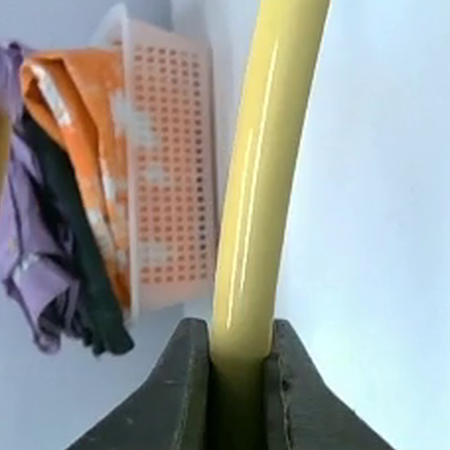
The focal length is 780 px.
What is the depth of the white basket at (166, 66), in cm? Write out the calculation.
Real size: about 29.2 cm
Edges: (148, 25), (186, 300)
Size in the image = sqrt((186 - 148)^2 + (300 - 25)^2) = 278 px
Distance = focal length * real size / size in the image = 780 * 29.2 / 278 = 81.9 cm
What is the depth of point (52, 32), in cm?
101.6
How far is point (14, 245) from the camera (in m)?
0.766
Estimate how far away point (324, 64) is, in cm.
60.4
